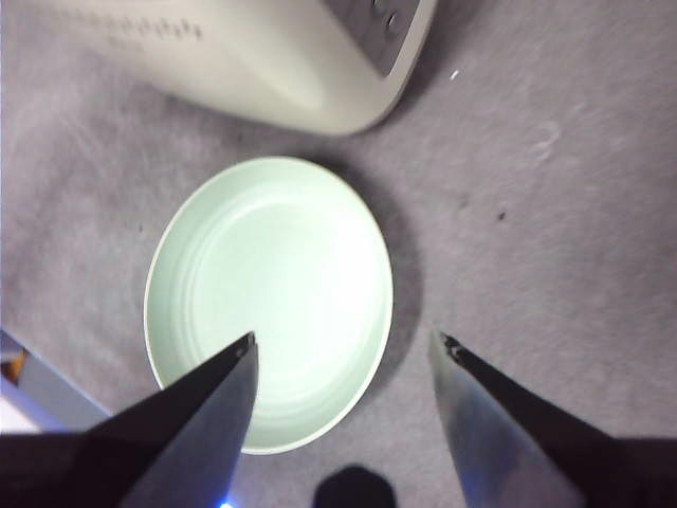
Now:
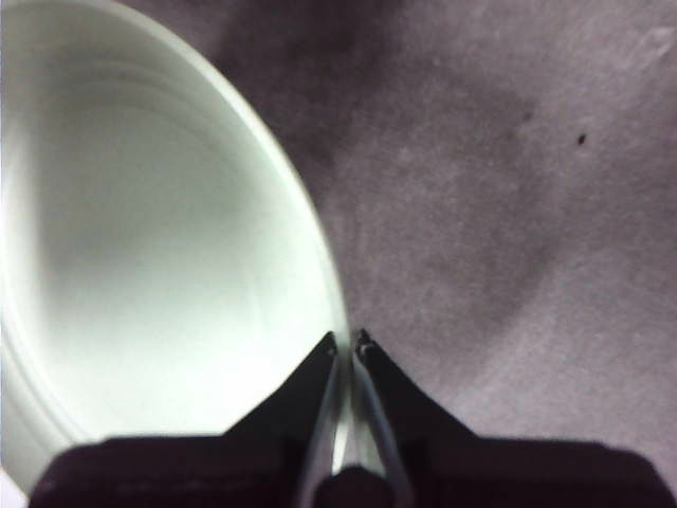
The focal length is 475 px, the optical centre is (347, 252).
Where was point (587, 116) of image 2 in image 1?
[504, 201]
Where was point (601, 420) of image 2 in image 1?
hidden
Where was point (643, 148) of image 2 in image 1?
[543, 218]
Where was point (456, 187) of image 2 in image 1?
[421, 256]
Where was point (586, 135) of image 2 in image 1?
[505, 213]
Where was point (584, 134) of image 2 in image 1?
[503, 213]
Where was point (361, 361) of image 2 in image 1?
on the gripper
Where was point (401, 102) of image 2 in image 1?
[380, 201]
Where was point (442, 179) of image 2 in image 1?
[412, 251]
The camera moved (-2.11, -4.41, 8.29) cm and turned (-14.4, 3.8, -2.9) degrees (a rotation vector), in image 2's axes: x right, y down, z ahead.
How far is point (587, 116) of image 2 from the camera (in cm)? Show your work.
In image 1: (504, 201)
Lens distortion: small
With the camera's turn undone = (504, 201) rotated by (14.4, -3.8, 2.9) degrees = (483, 84)
Shift in x = 483 - 587 = -104 px
Pixels from centre = 483 - 347 = 136 px
Depth = (focal length · move right - pixels from centre · move ahead) / shift = (475 · (-2.11) - 136 · 8.29) / (-104) = (-1002.25 - 1127.44) / (-104) = -2129.69 / (-104) = 20.5 cm
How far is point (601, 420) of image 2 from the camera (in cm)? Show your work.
In image 1: hidden, so can't triangulate
Depth by eye ≈ 20.9 cm
